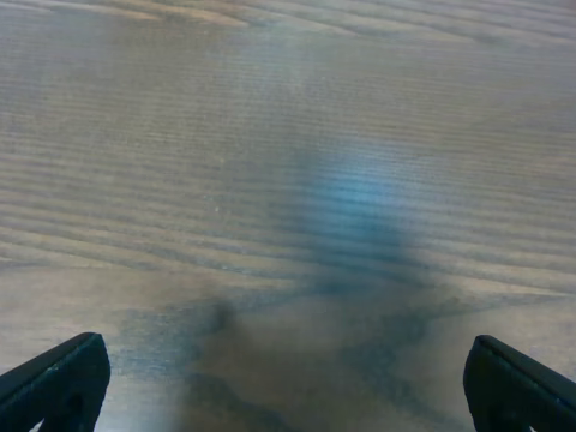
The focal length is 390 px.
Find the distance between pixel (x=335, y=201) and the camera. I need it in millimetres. About 208 mm.
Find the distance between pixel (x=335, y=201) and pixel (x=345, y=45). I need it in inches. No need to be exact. Around 5 in, point to point.
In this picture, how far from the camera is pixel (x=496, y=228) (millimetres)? Looks like 206 mm.
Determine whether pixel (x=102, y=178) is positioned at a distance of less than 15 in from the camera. yep
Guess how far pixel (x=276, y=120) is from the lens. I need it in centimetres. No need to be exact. 23 cm, roughly.
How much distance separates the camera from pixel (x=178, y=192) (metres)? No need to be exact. Looks like 0.20 m.
